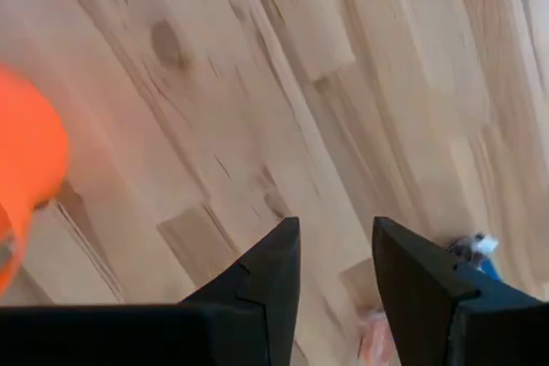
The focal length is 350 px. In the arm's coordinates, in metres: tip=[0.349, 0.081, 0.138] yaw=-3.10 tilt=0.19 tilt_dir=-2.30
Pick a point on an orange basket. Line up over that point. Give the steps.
Orange basket: at (12, 142)
Spot straight below the gripper: (295, 152)
Error right in the image ≈ -0.138 m
Error up in the image ≈ 0.019 m
Image right, in the arm's axes = (cos(yaw), sin(yaw)) = (cos(-3.10), sin(-3.10)) = (-0.999, -0.042)
Image up, in the arm's axes = (-sin(yaw), cos(yaw)) = (0.042, -0.999)
Move = error right × image right + error up × image up = -0.138 × (-0.999, -0.042) + 0.019 × (0.042, -0.999) = (0.139, -0.013) m
New position = tip + move = (0.349, 0.081) + (0.139, -0.013) = (0.488, 0.068) m
Distance to move = √(0.139² + (-0.013)²) = 0.140 m
Lined up before the move (within 0.02 m)? 0.140 ≥ 0.02, so no
